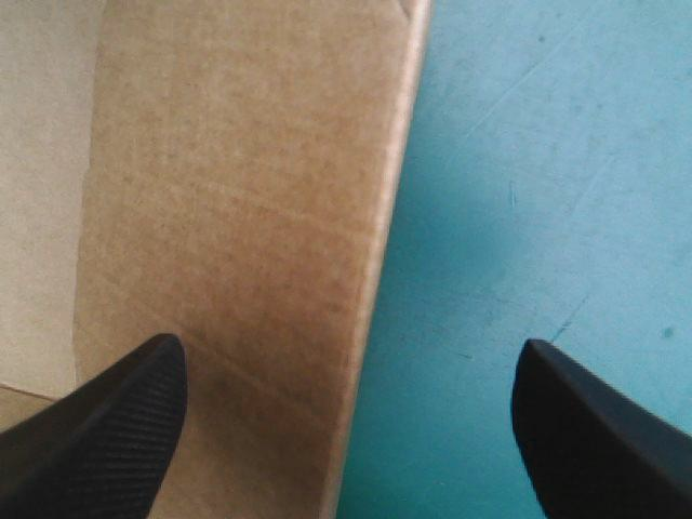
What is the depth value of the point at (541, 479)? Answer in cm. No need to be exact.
11
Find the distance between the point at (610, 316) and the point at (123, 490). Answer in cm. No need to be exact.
17
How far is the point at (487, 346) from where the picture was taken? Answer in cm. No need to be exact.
21
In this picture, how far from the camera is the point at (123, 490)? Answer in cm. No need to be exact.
9
